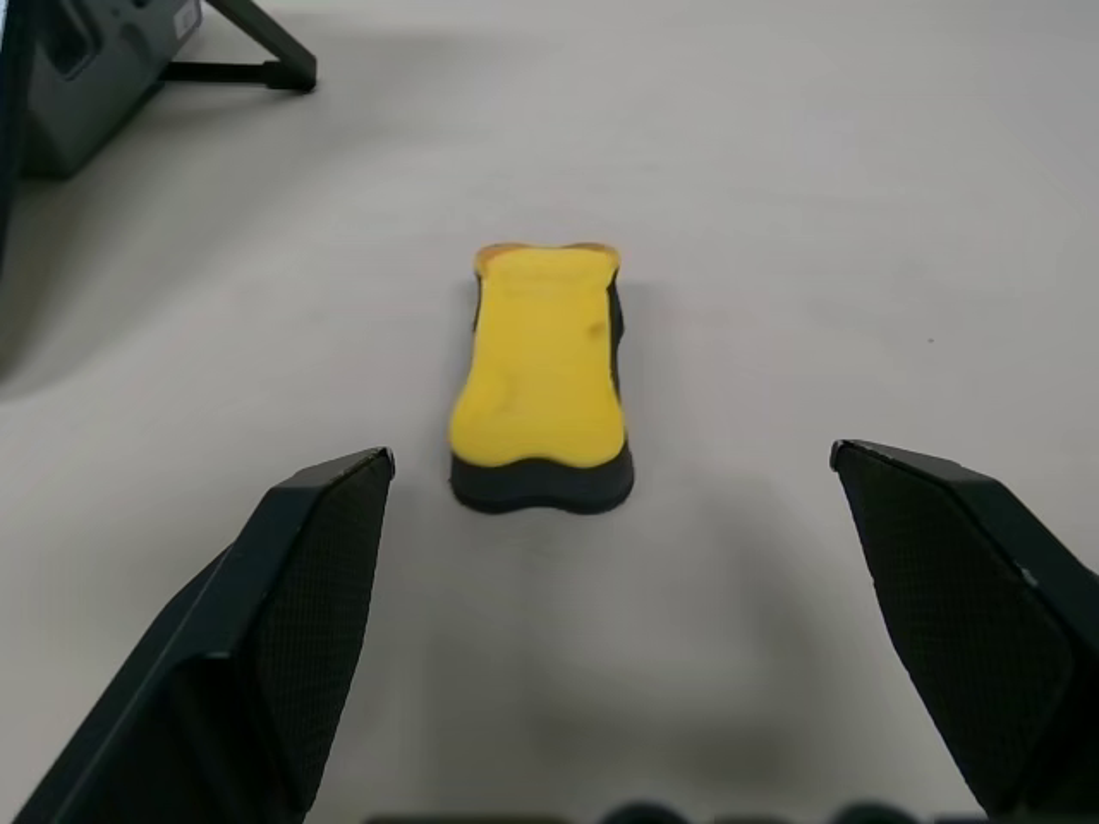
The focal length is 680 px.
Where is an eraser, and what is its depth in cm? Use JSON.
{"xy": [538, 380], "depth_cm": 13.7}
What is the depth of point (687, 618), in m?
0.117
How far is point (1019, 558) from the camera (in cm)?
6.6
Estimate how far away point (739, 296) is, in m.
0.172
